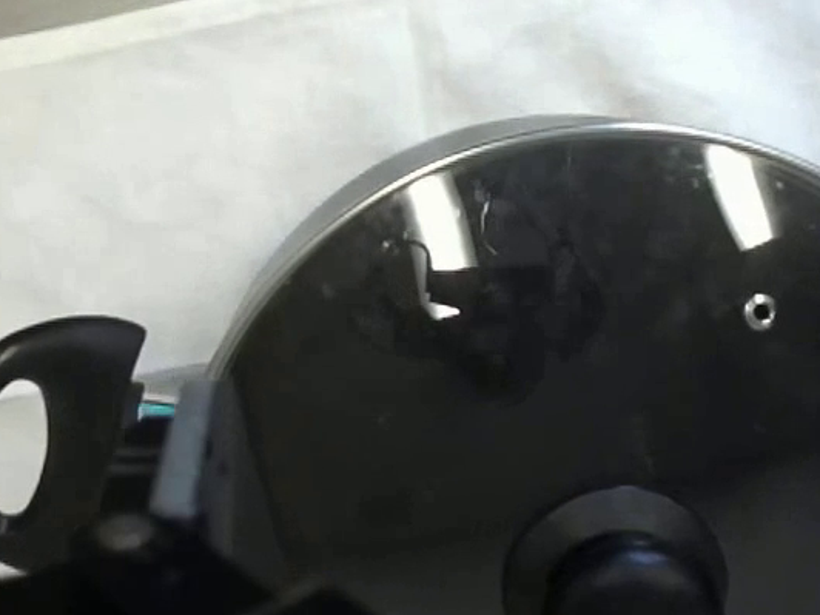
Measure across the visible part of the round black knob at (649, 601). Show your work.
Real size ≈ 4.5 cm
Edges: (550, 587), (723, 613)
Size in the image = sqrt((723 - 550)^2 + (613 - 587)^2) = 175 px
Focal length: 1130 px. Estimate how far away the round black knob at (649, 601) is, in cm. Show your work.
Depth = focal length * real size / size in the image = 1130 * 4.5 / 175 = 29.1 cm
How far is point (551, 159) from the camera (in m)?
0.32
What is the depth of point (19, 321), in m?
0.46
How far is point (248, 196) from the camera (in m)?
0.44
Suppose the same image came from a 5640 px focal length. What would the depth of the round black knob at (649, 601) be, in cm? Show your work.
Depth = focal length * real size / size in the image = 5640 * 4.5 / 175 = 145.0 cm
